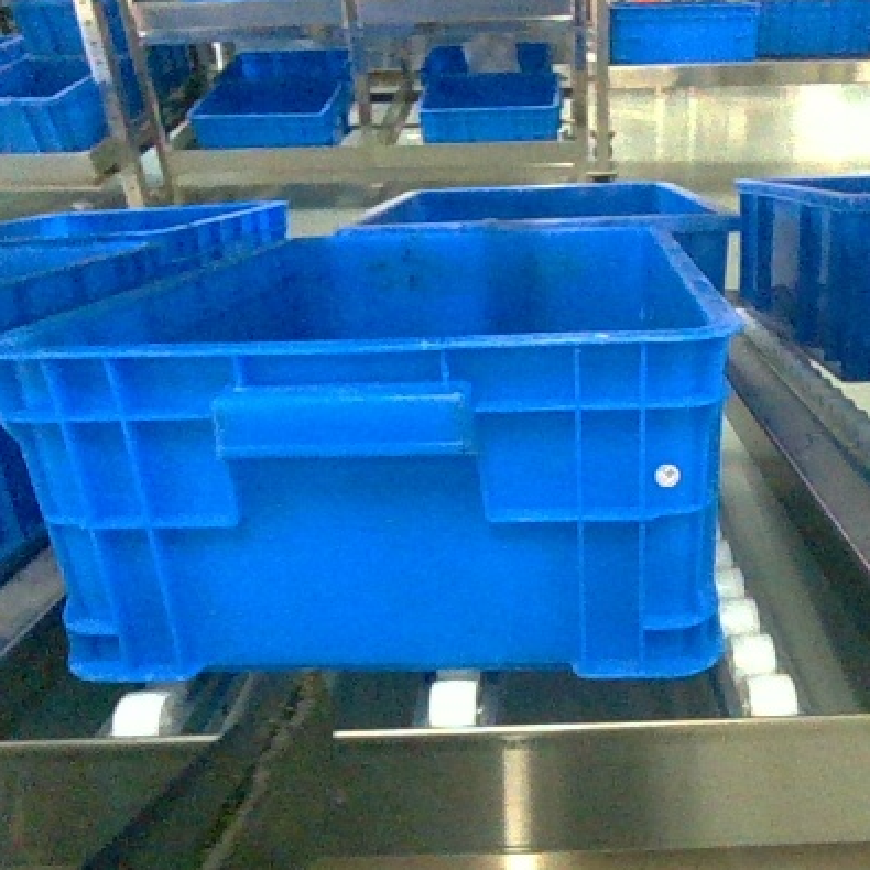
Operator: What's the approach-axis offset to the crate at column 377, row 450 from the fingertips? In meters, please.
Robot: 0.231
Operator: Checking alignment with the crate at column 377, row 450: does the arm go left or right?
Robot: left
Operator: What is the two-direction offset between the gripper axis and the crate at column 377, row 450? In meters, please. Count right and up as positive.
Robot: -0.084, -0.088
